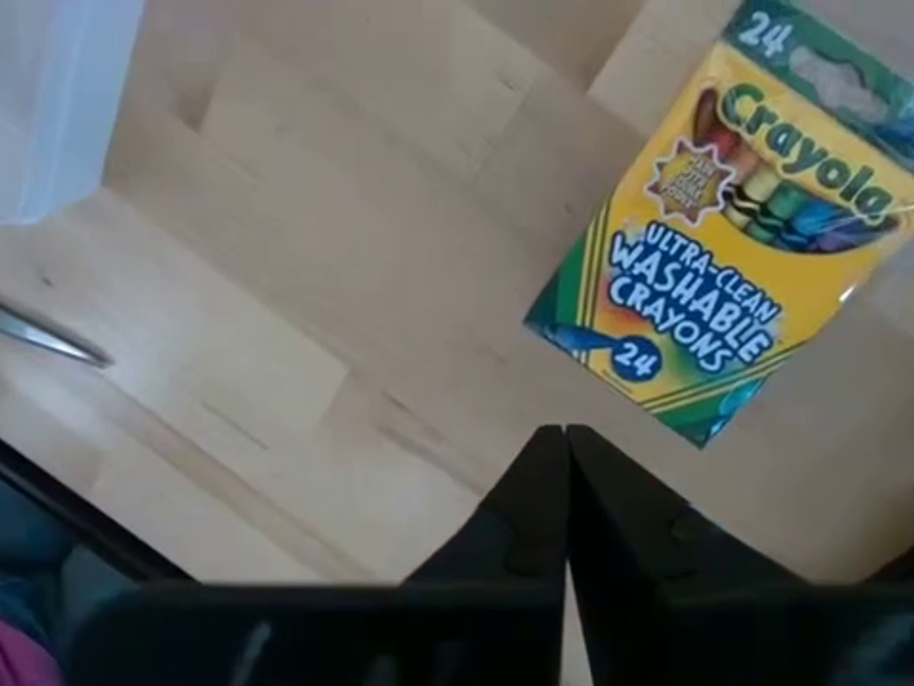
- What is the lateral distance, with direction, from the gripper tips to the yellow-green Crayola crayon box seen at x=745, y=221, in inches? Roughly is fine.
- Just about 2in to the right.
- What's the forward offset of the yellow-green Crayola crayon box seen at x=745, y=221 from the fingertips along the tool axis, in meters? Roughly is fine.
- That'd be 0.07m.
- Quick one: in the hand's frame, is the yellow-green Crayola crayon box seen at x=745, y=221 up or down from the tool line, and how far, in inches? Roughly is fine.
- It's 1in up in the gripper's frame.
